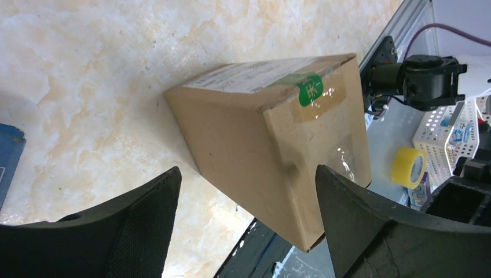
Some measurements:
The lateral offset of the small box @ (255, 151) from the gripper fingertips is 4 mm right.
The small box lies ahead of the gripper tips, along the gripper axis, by 19 mm.
